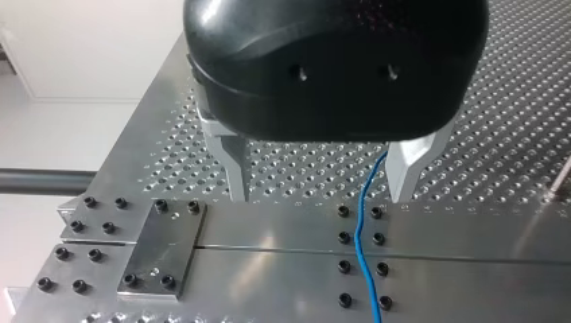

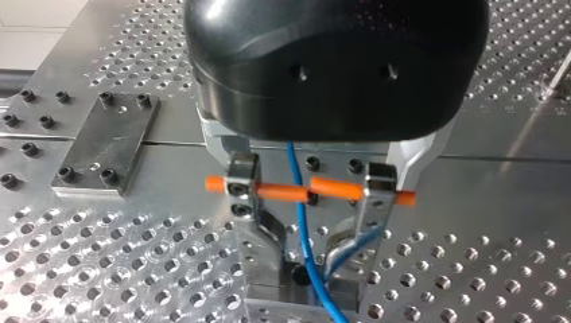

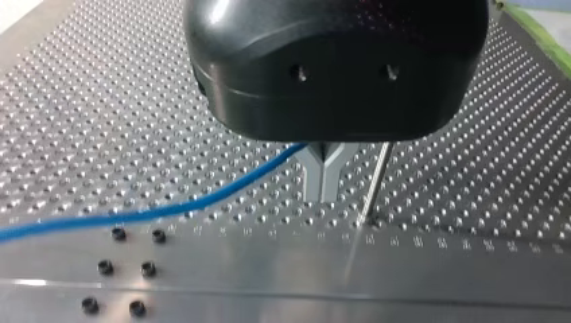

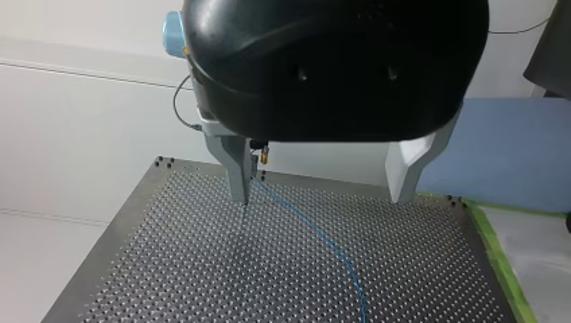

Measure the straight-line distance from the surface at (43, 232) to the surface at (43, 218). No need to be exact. 4 inches
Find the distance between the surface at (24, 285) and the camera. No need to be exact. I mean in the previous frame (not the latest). 11 inches
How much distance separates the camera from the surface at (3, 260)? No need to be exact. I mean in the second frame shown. 10 inches
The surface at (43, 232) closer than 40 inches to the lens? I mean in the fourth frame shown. no
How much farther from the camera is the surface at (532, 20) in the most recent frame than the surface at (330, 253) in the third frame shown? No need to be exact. 45 inches
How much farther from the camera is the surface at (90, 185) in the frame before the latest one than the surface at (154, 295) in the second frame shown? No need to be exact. 5 inches
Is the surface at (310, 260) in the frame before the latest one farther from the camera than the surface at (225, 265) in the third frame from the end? yes
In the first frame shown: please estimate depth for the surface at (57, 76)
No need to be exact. 65 inches
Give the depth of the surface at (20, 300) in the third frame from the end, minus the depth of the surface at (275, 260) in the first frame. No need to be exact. -4 inches
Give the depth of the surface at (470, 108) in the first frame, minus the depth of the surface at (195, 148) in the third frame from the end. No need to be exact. 7 inches
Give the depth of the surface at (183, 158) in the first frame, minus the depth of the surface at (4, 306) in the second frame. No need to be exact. 8 inches
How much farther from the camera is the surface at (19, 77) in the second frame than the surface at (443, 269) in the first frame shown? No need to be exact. 3 inches
